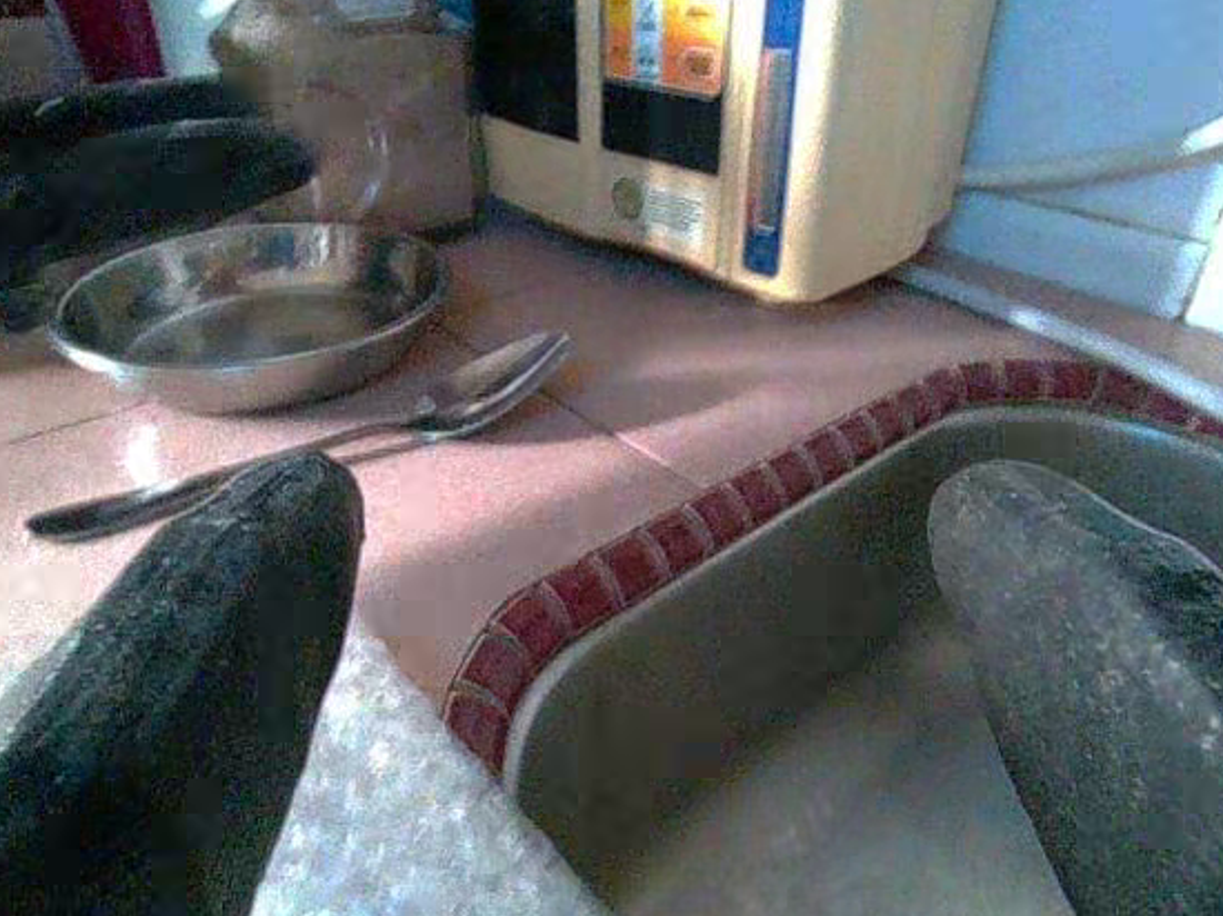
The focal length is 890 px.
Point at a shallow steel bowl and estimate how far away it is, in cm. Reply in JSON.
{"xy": [243, 314], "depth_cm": 41.3}
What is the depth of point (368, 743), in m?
0.182
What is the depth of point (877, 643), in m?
0.396
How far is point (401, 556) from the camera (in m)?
0.270
